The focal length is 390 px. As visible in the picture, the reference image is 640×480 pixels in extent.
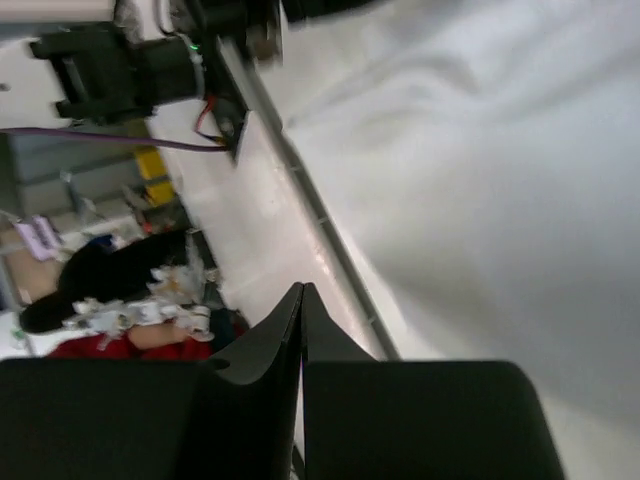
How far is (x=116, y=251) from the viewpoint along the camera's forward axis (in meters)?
1.80

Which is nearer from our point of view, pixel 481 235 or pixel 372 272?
pixel 481 235

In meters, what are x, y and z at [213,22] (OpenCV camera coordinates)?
(-0.024, -0.049, 0.086)

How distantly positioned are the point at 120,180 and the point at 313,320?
12.337 feet

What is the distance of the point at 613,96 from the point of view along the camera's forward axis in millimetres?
113

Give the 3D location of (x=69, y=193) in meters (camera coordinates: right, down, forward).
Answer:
(-1.735, -0.364, 2.682)

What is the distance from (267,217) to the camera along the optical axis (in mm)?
416

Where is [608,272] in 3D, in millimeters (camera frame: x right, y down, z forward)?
(100, 9, 134)

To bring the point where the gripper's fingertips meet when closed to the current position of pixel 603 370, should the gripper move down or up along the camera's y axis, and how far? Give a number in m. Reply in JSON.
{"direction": "down", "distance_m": 0.032}

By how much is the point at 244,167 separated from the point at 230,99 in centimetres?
7.3

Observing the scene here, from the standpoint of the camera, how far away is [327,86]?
0.793 feet

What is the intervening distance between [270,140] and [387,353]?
202 millimetres

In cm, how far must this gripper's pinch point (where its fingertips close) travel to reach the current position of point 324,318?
4.4

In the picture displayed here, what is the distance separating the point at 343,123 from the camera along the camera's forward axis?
24.1cm

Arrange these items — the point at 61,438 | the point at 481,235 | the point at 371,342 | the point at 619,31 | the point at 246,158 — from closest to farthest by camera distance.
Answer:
the point at 61,438 < the point at 619,31 < the point at 481,235 < the point at 371,342 < the point at 246,158

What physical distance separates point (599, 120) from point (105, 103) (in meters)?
0.36

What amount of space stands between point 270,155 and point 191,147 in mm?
135

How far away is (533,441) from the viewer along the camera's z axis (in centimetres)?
3.0

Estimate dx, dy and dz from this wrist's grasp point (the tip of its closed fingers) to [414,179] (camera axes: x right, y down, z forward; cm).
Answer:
(5.5, -5.1, 5.5)

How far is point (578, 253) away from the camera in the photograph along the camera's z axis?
14.1 cm

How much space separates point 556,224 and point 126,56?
365 millimetres

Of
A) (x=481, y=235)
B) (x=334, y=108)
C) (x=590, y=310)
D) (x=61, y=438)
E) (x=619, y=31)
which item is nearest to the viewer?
(x=61, y=438)

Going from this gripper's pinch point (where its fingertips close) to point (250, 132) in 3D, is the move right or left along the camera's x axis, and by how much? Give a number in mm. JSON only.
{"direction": "left", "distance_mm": 60}

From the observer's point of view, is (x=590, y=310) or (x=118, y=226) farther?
(x=118, y=226)

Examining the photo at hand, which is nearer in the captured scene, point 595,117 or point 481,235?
point 595,117

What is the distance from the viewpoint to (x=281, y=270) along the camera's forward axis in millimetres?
441

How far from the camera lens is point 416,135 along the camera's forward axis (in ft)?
0.63
